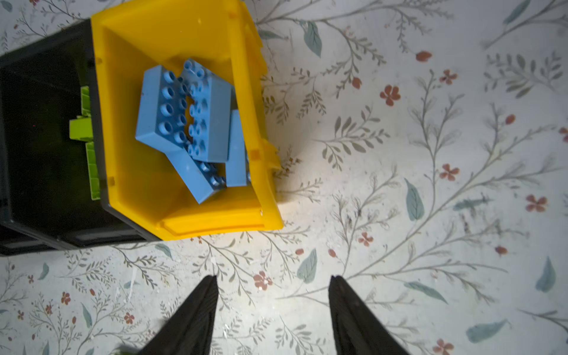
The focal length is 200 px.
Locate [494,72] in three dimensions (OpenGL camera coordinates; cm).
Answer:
(18.2, 7.9, -16.5)

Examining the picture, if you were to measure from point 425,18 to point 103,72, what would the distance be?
0.896ft

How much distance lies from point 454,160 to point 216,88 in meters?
0.21

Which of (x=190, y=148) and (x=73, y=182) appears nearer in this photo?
(x=190, y=148)

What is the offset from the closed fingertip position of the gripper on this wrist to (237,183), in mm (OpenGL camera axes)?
(-34, 43, -82)

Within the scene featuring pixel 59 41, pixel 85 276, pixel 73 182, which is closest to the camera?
pixel 59 41

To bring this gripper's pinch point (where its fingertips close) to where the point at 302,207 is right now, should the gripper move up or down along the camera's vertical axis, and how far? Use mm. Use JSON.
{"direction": "up", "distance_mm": 19}

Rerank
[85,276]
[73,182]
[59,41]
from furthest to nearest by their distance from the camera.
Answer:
[85,276] > [73,182] > [59,41]

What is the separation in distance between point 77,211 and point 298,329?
0.879 feet

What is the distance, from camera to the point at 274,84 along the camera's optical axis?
0.21 metres

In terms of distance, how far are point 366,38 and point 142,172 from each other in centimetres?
23.2

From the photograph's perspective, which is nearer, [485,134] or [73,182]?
[485,134]

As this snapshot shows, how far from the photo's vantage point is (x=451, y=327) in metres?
0.17

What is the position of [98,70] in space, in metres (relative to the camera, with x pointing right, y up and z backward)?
(-0.137, 0.075, -0.153)

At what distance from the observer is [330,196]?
0.633ft

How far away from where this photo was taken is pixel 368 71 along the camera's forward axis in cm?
18.6

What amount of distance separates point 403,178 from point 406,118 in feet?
0.17

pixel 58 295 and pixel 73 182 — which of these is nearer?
pixel 73 182

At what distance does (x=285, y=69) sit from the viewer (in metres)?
0.20

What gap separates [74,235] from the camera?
0.20 m

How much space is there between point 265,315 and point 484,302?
193 mm

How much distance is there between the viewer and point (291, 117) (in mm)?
202

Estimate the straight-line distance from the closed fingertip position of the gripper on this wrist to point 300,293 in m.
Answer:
0.12

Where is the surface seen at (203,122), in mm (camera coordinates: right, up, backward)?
(-62, 41, -170)

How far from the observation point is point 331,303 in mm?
94

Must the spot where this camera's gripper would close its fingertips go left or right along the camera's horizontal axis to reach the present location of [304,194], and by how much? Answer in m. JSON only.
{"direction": "right", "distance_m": 0.029}

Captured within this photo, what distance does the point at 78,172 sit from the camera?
230 millimetres
